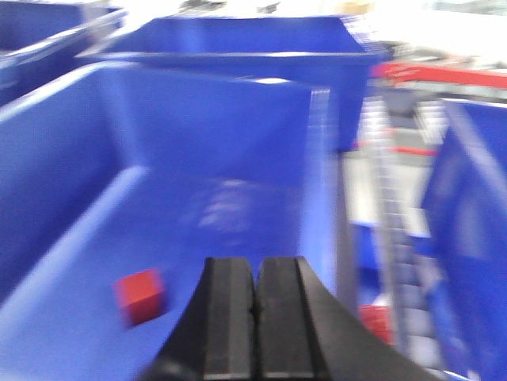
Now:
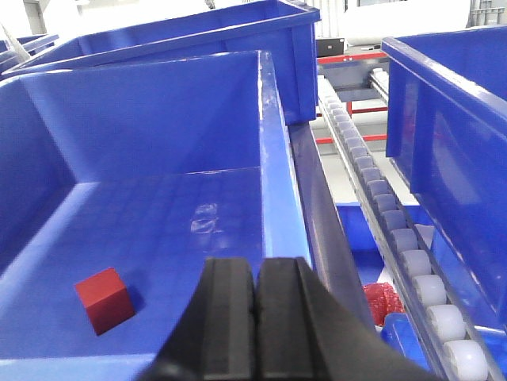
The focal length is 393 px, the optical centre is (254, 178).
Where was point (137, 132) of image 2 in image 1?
[189, 136]
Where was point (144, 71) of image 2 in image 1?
[207, 85]
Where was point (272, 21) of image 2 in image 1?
[333, 56]
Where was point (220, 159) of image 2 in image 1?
[259, 175]
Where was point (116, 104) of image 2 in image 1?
[176, 108]
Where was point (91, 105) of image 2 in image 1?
[153, 105]
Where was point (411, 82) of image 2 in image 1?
[454, 154]
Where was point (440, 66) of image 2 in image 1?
[483, 154]
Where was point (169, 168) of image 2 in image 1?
[211, 173]
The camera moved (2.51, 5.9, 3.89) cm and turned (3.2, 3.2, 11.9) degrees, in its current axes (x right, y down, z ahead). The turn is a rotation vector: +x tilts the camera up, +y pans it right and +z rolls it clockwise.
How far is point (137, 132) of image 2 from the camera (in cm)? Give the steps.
Match in image 1: (189, 136)
Lens distortion: small
Without the rotation = (189, 136) rotated by (-3.2, -3.2, -11.9) degrees = (162, 174)
Disparity in y = 174 − 132 = 42 px
Pixels from centre = 174 − 178 = -4 px
Depth = (focal length × move down − pixels from centre × move ahead) ÷ disparity = (393 × 5.9 − (-4) × 3.89) ÷ 42 = (2318.7 − (-15.56)) ÷ 42 = 2334.26 ÷ 42 = 55.6 cm
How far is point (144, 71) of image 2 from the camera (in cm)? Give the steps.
Match in image 1: (207, 85)
Lens distortion: small
Without the rotation = (207, 85) rotated by (-3.2, -3.2, -11.9) degrees = (169, 121)
Disparity in y = 121 − 71 = 50 px
Pixels from centre = 121 − 178 = -57 px
Depth = (focal length × move down − pixels from centre × move ahead) ÷ disparity = (393 × 5.9 − (-57) × 3.89) ÷ 50 = (2318.7 − (-221.73)) ÷ 50 = 2540.43 ÷ 50 = 50.8 cm
